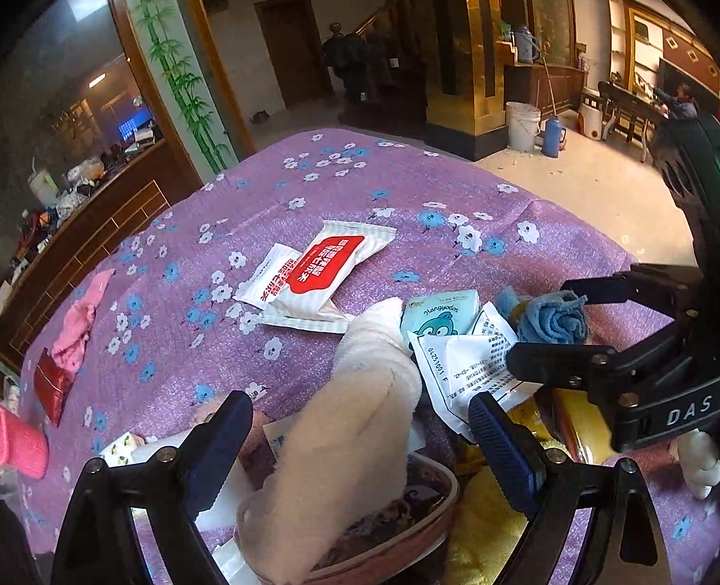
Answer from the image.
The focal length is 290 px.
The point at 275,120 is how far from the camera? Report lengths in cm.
348.6 cm
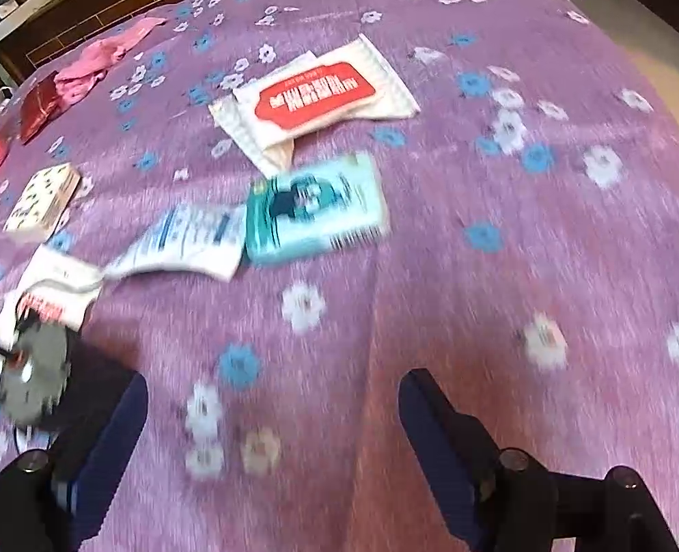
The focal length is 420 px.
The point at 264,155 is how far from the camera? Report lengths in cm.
24.7 cm
